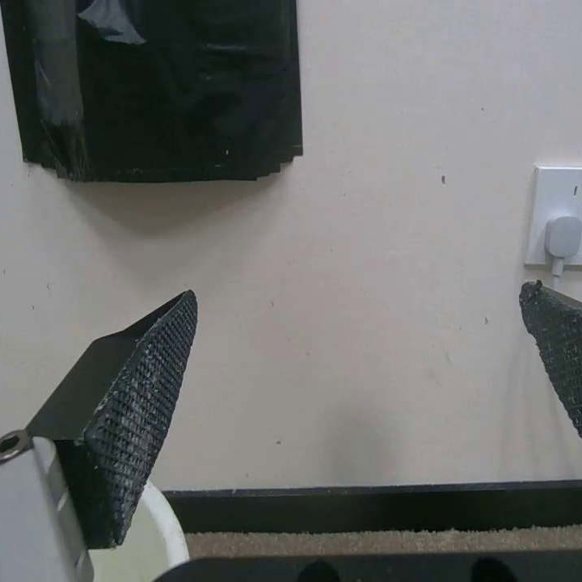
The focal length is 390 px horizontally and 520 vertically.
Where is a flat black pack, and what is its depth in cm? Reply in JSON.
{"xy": [156, 88], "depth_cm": 38.5}
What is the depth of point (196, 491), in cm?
57.4
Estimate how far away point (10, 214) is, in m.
0.472
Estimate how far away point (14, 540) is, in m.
0.062
